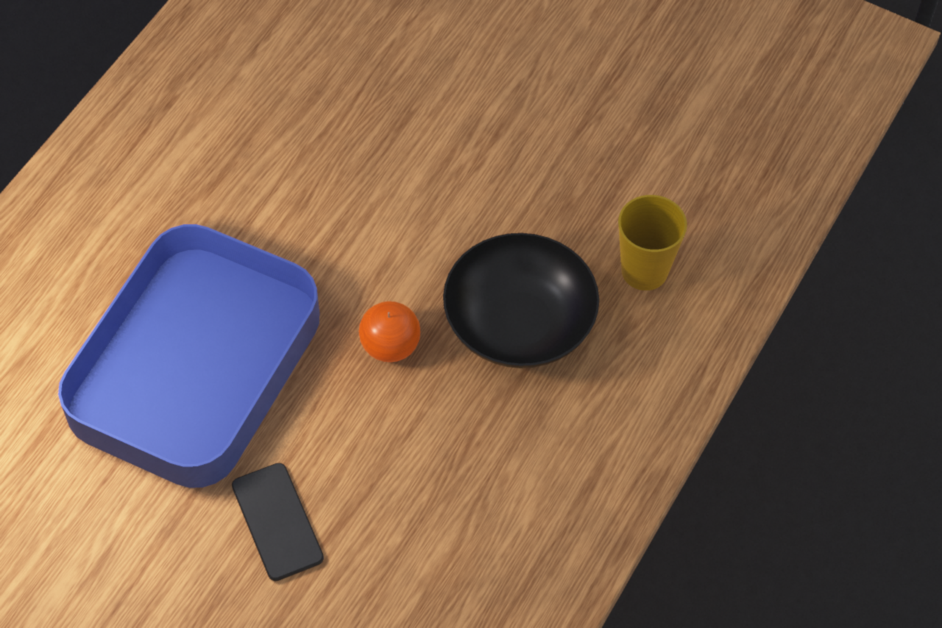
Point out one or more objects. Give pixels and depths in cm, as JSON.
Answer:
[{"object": "bin", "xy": [190, 355], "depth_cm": 235.8}, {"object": "phone", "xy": [277, 521], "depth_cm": 223.3}]

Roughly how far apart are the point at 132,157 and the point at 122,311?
261 millimetres

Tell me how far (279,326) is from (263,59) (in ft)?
1.45

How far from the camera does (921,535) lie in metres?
3.00

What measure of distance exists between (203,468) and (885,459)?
132.0cm

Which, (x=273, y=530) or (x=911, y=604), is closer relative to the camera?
(x=273, y=530)

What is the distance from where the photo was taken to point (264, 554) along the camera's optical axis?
221.1 cm

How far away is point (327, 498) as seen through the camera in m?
2.26

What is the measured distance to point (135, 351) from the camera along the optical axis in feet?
7.74

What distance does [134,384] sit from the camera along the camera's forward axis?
2336 millimetres

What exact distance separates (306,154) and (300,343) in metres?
0.32

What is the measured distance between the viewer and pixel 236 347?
236.5cm

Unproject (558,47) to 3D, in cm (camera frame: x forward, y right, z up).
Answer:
(262.9, 12.4, 37.9)

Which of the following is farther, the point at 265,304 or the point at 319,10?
the point at 319,10

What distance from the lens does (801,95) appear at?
2.59 metres

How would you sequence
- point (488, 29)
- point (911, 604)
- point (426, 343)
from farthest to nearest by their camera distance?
point (911, 604) > point (488, 29) > point (426, 343)

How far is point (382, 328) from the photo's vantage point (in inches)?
90.74

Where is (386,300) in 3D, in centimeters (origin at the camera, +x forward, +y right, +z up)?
(240.7, -11.0, 1.8)
